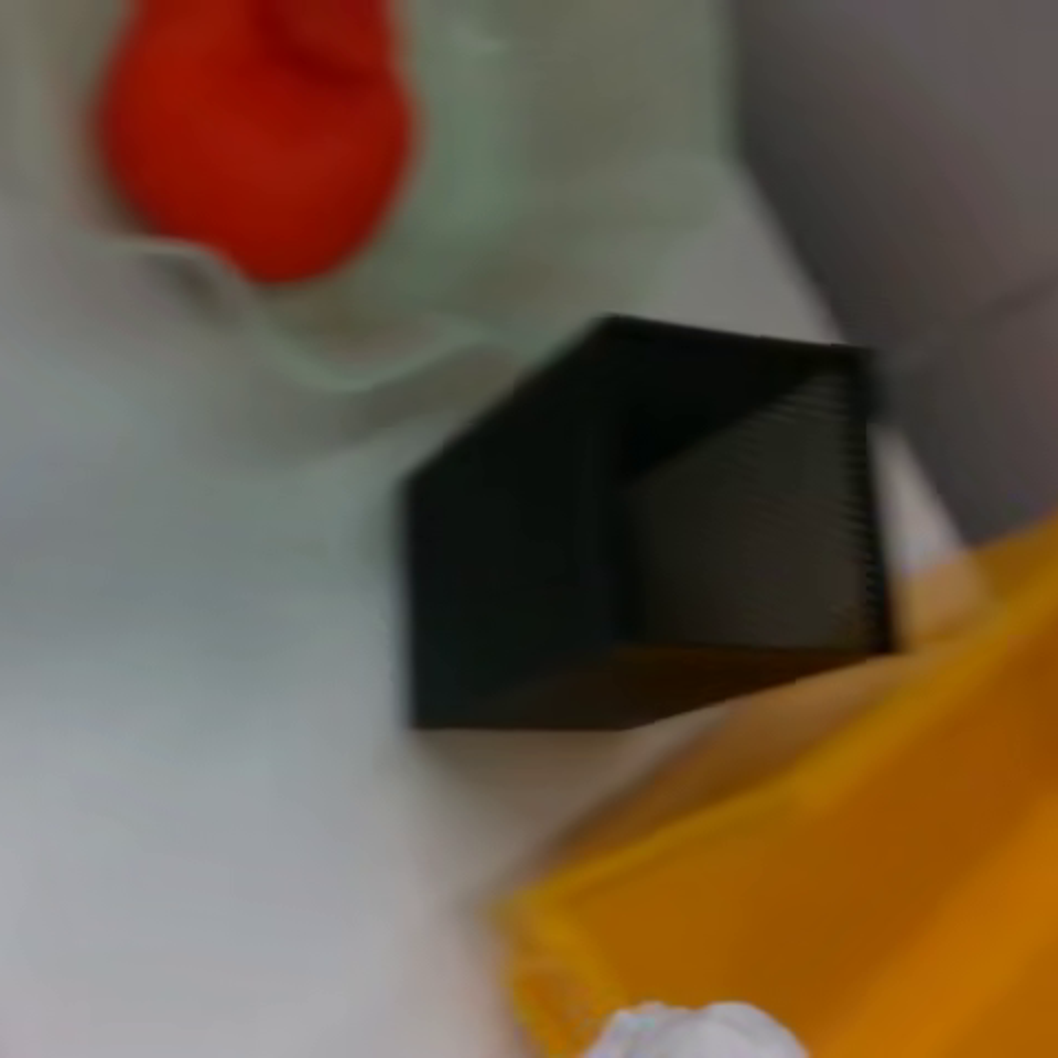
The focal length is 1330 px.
Measured across, the pen holder at (x=635, y=532) comes to 4.8 inches.
Relative to the camera, the pen holder at (x=635, y=532) sits at a depth of 15.4 inches.
The camera is separated from the trash can at (x=900, y=880) by 15.8 inches.
